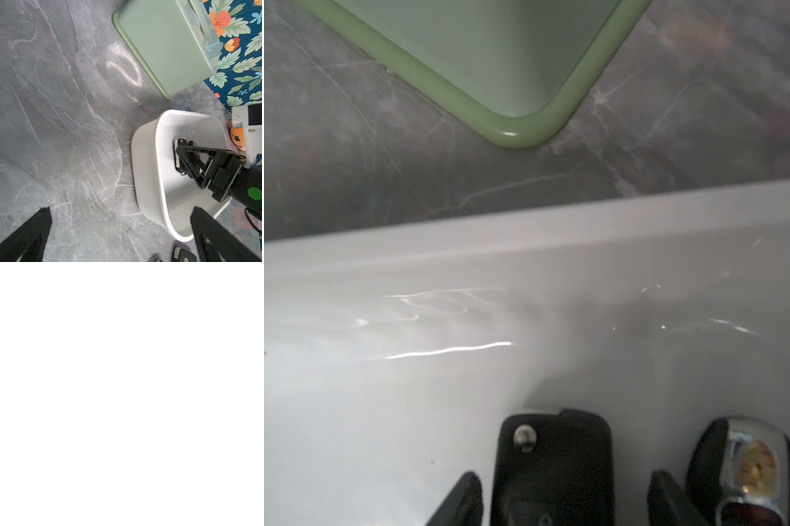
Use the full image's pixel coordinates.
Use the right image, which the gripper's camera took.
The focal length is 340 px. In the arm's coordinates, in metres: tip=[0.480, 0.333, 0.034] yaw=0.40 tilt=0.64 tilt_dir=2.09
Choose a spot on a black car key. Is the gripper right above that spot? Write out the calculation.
Black car key: pixel (552, 506)
Going straight down, the gripper lands at: (555, 491)
Offset right in the image ≈ 0.000 m
Offset up in the image ≈ -0.001 m
Image right, in the arm's axes = (cos(yaw), sin(yaw)) = (cos(0.40), sin(0.40)) = (0.921, 0.389)
Image up, in the arm's axes = (-sin(yaw), cos(yaw)) = (-0.389, 0.921)
Move = offset right × image right + offset up × image up = 0.000 × (0.921, 0.389) + (-0.001) × (-0.389, 0.921) = (0.000, -0.001) m
Target = tip + move = (0.480, 0.333) + (0.000, -0.001) = (0.480, 0.332) m
Length of the move = √(0.000² + (-0.001)²) = 0.001 m
Lined up (within 0.02 m)? 0.001 < 0.02, so yes
